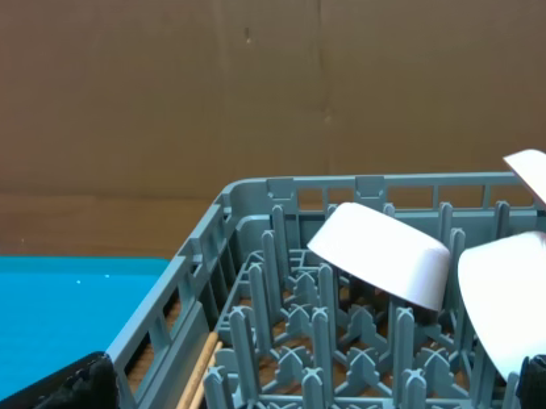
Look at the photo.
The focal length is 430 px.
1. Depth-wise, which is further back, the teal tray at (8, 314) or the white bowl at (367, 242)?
The teal tray, by depth.
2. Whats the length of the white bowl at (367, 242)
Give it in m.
I make the white bowl at (367, 242) about 0.101 metres.
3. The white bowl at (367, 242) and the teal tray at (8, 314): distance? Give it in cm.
The distance is about 37.7 centimetres.
